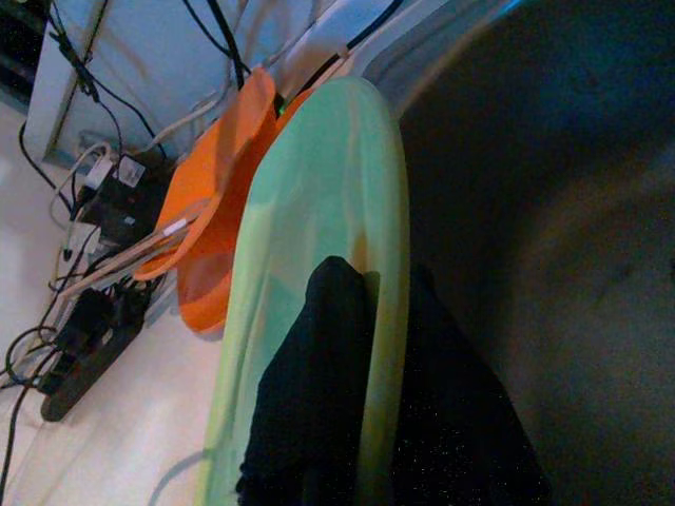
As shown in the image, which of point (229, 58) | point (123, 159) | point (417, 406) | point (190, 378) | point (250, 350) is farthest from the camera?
point (123, 159)

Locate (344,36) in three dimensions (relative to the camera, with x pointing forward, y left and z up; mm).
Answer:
(387, -6, 193)

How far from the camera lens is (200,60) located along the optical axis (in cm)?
46.2

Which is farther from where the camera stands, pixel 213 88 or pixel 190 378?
pixel 213 88

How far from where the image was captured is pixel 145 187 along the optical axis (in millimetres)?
643

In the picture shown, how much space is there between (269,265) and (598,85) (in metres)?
0.224

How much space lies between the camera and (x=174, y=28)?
0.434m

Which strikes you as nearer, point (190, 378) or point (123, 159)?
point (190, 378)

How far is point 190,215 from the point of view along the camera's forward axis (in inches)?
15.70

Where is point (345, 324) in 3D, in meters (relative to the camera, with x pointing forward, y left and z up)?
(0.069, -0.001, -0.012)

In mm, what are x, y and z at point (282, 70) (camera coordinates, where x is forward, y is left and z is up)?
(441, 58, 185)

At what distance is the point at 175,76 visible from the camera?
1.633 ft

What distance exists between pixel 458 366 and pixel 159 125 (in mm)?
633

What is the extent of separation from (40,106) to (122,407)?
0.468 meters

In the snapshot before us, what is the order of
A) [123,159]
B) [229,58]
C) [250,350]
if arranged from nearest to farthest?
1. [250,350]
2. [229,58]
3. [123,159]

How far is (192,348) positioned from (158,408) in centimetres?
5.8

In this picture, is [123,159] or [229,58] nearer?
[229,58]

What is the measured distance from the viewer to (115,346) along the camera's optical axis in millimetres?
522

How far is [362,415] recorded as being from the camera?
0.061 meters

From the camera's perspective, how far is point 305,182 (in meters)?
0.172

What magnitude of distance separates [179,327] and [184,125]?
0.983ft

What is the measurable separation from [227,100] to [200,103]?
0.049 m

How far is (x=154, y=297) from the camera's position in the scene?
532 millimetres
